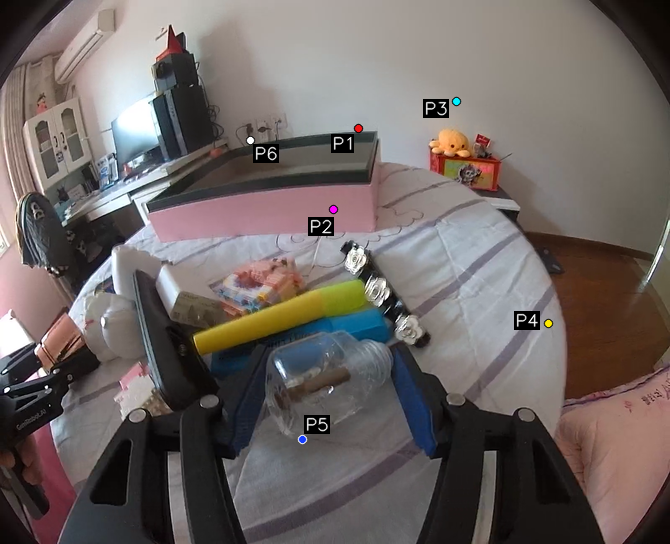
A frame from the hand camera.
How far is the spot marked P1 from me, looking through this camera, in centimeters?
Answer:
113.5 cm
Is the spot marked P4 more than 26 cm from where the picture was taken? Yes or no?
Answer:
no
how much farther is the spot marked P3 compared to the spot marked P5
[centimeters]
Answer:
82.3 cm
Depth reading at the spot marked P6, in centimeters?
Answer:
122.9 cm
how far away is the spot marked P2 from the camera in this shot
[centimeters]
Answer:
22.5 cm
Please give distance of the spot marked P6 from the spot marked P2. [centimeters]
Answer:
132.8 cm
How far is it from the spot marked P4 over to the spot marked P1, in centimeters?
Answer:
130.9 cm
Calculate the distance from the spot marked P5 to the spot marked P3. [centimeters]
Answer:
144.6 cm
